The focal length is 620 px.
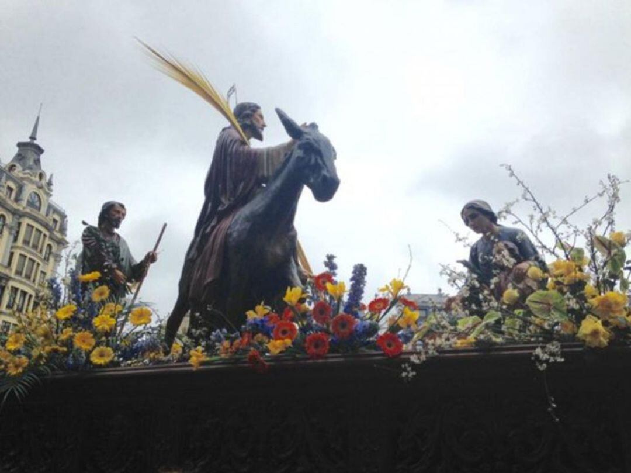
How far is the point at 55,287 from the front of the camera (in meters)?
5.28

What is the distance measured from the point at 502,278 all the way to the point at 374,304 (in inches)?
67.0

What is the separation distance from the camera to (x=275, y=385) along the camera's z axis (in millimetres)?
3777

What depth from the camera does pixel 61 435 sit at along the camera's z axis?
436 centimetres

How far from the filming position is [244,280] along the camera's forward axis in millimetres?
5508

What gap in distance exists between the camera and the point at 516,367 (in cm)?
327

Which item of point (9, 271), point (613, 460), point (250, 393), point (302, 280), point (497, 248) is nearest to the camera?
point (613, 460)

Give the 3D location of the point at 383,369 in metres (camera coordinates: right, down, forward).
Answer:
(0.39, 0.75, 3.49)

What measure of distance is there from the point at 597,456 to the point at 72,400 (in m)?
3.42

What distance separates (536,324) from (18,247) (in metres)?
61.4

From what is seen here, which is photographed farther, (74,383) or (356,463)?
(74,383)

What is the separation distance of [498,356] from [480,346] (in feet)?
0.46

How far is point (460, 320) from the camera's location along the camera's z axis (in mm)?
4031

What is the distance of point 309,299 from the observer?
490cm

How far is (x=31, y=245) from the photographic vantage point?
59188 millimetres

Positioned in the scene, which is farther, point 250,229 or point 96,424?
point 250,229

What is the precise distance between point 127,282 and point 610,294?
216 inches

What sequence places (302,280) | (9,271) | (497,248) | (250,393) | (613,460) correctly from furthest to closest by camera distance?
(9,271) > (302,280) > (497,248) > (250,393) > (613,460)

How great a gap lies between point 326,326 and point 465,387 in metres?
0.92

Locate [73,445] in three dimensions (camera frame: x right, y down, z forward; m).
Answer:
(-1.67, 1.44, 4.26)

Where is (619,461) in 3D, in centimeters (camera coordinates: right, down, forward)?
(151, 112, 307)

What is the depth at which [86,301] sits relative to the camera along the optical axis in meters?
5.14

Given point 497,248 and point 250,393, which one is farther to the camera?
point 497,248
